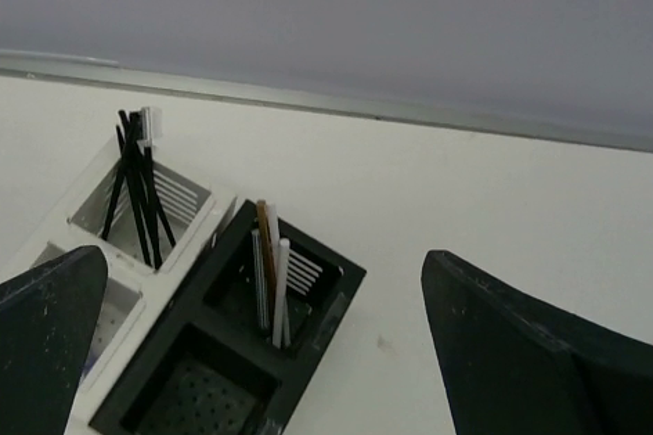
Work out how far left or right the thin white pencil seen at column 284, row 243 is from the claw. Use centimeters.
Right: 0.5 centimetres
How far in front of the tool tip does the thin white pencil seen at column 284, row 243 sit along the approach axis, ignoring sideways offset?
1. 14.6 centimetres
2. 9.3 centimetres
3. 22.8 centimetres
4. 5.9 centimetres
1.
